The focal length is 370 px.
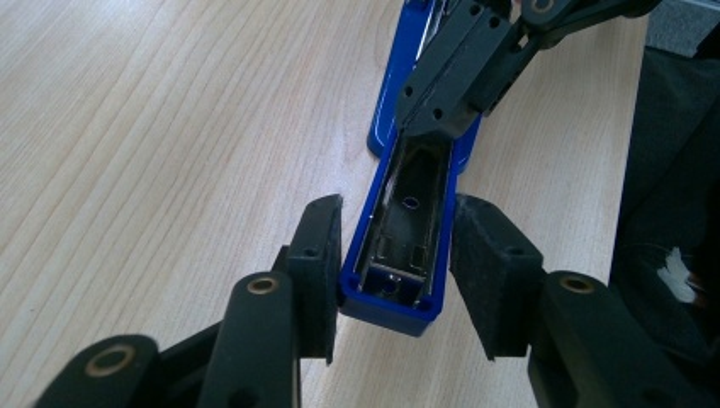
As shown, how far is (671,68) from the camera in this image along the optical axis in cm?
28.2

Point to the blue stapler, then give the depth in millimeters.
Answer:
(405, 247), 84 millimeters

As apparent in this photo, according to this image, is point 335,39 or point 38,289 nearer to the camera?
point 38,289

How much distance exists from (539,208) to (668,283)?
15.4cm

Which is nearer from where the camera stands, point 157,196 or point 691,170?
point 157,196

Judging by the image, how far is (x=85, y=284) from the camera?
161 mm

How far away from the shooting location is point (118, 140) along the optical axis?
18.2 cm

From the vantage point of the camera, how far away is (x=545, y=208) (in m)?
0.173

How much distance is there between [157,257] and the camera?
0.165 metres

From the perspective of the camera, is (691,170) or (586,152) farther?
(691,170)

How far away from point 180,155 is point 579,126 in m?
0.200

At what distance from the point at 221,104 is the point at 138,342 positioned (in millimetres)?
153

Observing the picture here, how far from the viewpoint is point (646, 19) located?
20.6 cm

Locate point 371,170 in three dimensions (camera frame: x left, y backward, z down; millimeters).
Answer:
(-5, -177, -16)

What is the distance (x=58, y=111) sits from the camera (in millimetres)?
186

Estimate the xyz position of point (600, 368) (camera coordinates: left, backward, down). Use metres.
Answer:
(-0.033, -0.050, 0.022)

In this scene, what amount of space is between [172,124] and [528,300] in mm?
180

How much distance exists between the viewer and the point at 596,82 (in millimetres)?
194
